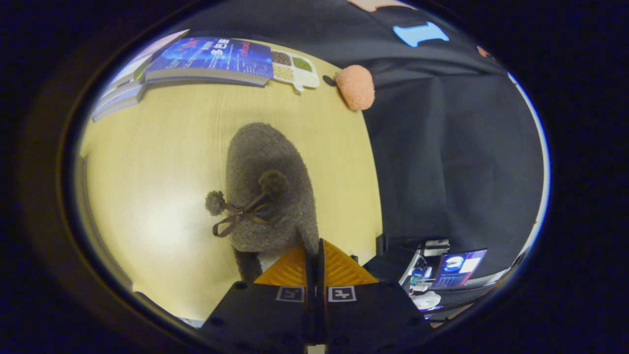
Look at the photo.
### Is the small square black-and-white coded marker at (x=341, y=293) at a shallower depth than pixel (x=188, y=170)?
yes

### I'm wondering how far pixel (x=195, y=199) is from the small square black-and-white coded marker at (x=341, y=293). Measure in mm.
Pixel (x=195, y=199) lies at a distance from the small square black-and-white coded marker at (x=341, y=293) of about 217 millimetres.

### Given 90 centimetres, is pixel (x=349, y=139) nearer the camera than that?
yes

